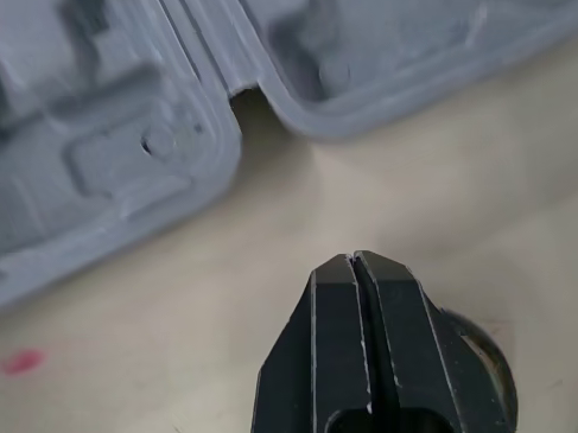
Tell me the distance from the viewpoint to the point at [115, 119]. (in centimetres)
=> Roughly 11.3 centimetres.
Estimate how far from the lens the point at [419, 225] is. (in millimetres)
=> I'd estimate 118 millimetres.
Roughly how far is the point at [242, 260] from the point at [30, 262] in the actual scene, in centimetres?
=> Somewhere around 4.8 centimetres.
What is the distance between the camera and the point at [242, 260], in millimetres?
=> About 113 millimetres from the camera.
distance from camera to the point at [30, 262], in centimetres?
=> 10.7 centimetres or so.
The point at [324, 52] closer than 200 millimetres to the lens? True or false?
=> true
